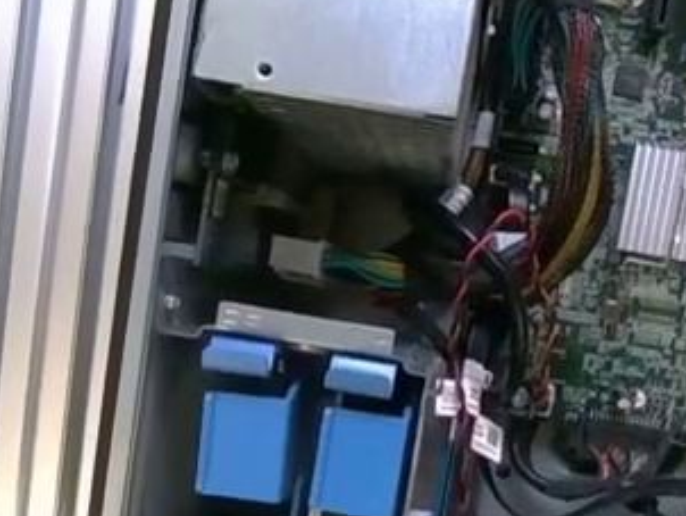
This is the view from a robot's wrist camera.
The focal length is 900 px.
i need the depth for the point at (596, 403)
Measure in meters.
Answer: Roughly 0.345 meters.
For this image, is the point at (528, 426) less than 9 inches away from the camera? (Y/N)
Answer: N.
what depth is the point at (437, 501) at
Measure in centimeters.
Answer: Roughly 28.3 centimeters.
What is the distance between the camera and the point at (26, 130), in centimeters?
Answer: Roughly 39.6 centimeters.
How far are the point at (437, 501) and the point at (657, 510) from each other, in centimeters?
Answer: Roughly 11.2 centimeters.
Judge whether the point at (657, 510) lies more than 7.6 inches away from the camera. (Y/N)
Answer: Y.
